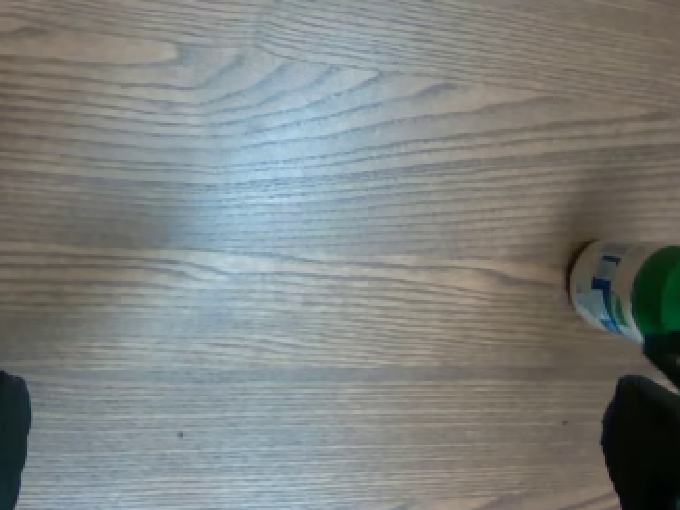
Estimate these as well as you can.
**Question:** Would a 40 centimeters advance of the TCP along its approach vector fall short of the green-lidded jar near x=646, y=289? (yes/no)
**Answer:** no

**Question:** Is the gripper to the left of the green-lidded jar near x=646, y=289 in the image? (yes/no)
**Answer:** yes

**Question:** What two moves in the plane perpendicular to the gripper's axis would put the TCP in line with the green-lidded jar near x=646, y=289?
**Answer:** right: 20.7 centimeters, down: 15.6 centimeters

